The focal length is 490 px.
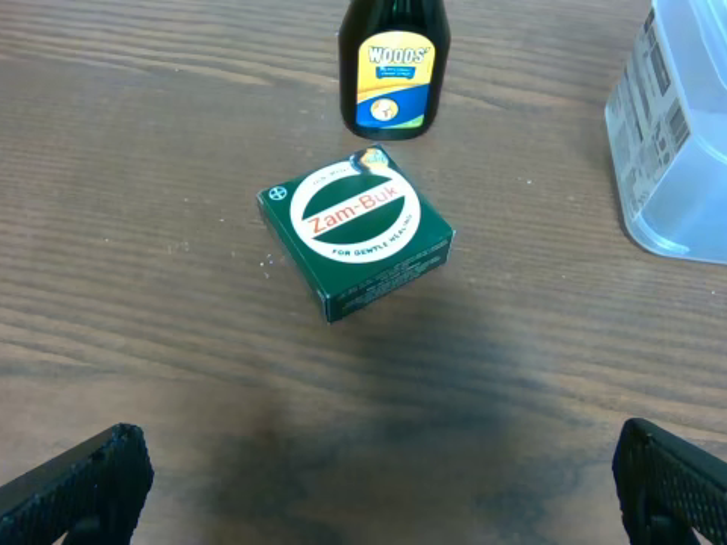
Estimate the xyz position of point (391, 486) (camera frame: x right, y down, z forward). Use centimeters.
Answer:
(1.0, 7.9, 18.1)

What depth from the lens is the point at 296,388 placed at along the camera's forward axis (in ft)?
0.654

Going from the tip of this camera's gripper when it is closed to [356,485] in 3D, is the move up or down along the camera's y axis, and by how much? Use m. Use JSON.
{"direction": "down", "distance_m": 0.045}

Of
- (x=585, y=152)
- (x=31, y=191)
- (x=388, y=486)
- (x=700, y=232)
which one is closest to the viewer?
(x=388, y=486)

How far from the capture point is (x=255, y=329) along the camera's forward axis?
0.212 metres

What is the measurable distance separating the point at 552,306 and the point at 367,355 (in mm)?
87

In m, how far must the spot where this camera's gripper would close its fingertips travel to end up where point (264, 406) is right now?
0.110

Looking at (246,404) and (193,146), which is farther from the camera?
(193,146)

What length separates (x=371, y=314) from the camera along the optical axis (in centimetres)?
21.7

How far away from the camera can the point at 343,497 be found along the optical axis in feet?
0.586

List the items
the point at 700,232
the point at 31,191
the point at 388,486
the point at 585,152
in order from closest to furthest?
1. the point at 388,486
2. the point at 700,232
3. the point at 31,191
4. the point at 585,152

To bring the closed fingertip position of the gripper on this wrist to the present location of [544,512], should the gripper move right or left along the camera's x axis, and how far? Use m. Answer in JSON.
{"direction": "right", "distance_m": 0.066}

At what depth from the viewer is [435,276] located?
228mm

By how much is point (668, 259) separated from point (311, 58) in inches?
9.16

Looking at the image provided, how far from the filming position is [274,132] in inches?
10.77

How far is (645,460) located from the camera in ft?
0.245

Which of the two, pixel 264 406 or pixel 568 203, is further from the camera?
pixel 568 203

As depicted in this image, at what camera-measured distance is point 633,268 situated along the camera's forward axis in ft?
0.760

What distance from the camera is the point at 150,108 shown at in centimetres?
28.2

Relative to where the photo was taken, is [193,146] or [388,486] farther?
[193,146]

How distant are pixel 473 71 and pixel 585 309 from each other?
6.61 inches

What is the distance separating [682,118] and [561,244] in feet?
0.242

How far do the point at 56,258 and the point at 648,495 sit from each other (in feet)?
0.807

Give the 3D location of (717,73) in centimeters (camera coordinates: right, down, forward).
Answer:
(12.8, -7.2, 17.4)

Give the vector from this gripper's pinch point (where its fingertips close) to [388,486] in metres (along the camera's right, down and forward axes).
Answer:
(0.009, 0.045, 0.086)

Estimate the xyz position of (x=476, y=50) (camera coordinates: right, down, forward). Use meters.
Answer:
(0.073, -0.143, 0.316)

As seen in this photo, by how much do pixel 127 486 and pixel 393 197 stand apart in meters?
0.158
